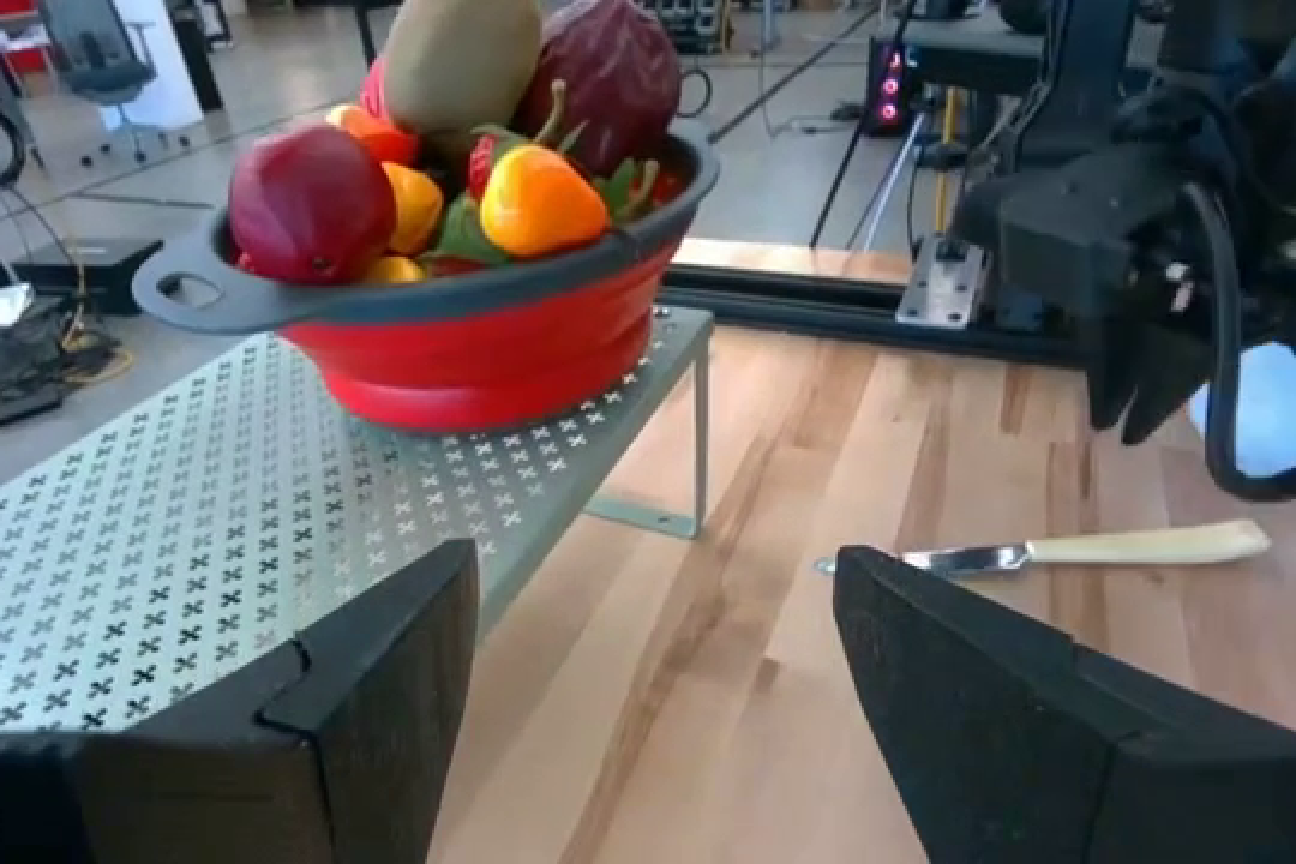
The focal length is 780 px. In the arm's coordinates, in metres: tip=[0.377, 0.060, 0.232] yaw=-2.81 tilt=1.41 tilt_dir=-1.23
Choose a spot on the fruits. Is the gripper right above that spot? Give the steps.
Fruits: at (541, 205)
Going straight down, the gripper lands: below the picture
Gap right in the picture ≈ -0.023 m
Gap up in the picture ≈ 0.136 m
Picture right, in the arm's axes = (cos(yaw), sin(yaw)) = (cos(-2.81), sin(-2.81)) = (-0.946, -0.326)
Picture up, in the arm's axes = (-sin(yaw), cos(yaw)) = (0.326, -0.946)
Move = gap right · picture right + gap up · picture up = -0.023 · (-0.946, -0.326) + 0.136 · (0.326, -0.946) = (0.066, -0.121) m
Target = tip + move = (0.377, 0.060) + (0.066, -0.121) = (0.443, -0.061) m
Distance to move = √(0.066² + (-0.121)²) = 0.138 m
Lined up (within 0.02 m)? 0.138 ≥ 0.02, so no
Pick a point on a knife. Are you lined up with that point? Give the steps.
Knife: at (1086, 550)
Going straight down, the gripper lands: below the picture
Gap right in the picture ≈ 0.233 m
Gap up in the picture ≈ 0.228 m
Picture right, in the arm's axes = (cos(yaw), sin(yaw)) = (cos(-2.81), sin(-2.81)) = (-0.946, -0.326)
Picture up, in the arm's axes = (-sin(yaw), cos(yaw)) = (0.326, -0.946)
Move = gap right · picture right + gap up · picture up = 0.233 · (-0.946, -0.326) + 0.228 · (0.326, -0.946) = (-0.146, -0.292) m
Target = tip + move = (0.377, 0.060) + (-0.146, -0.292) = (0.231, -0.232) m
Distance to move = √((-0.146)² + (-0.292)²) = 0.326 m
Lined up (within 0.02 m)? 0.326 ≥ 0.02, so no
